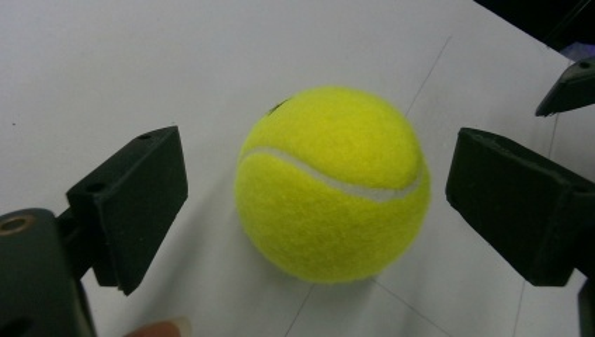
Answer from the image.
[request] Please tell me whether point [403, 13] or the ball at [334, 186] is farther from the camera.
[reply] point [403, 13]
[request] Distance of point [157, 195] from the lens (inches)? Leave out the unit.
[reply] 3.1
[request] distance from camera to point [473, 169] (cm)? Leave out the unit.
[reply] 8.4
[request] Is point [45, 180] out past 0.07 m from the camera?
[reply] yes
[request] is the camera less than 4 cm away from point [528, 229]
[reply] no
